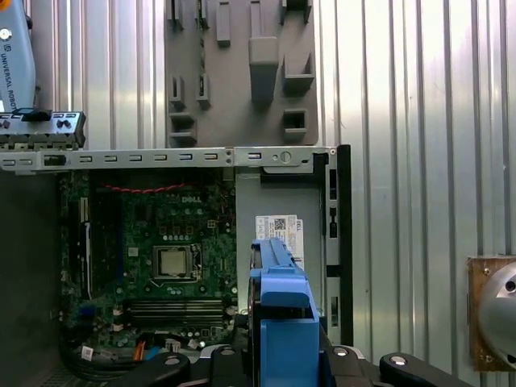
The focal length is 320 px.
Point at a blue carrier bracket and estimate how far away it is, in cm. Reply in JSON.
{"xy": [289, 318], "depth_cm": 10.9}
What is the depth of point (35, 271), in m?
0.379
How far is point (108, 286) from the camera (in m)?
0.404
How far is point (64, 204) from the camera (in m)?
0.431
